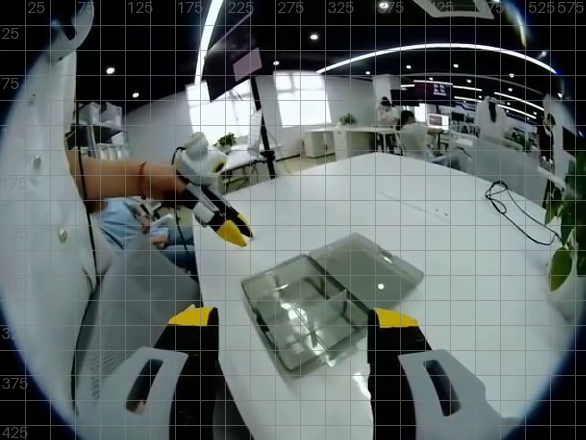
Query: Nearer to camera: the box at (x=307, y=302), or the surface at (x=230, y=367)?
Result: surface at (x=230, y=367)
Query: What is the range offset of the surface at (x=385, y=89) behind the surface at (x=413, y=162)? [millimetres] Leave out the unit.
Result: 3181
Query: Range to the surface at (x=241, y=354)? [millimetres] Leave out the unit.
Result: 213
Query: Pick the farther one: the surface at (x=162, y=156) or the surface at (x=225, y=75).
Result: surface at (x=162, y=156)
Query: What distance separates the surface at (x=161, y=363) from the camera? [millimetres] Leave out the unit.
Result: 67
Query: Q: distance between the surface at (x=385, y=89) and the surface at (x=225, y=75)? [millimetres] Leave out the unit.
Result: 5367
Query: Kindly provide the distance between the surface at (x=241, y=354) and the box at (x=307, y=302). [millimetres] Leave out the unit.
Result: 126
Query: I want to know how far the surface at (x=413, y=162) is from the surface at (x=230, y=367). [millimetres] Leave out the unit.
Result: 1154
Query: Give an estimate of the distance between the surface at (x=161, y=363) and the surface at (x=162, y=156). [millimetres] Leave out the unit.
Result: 5198
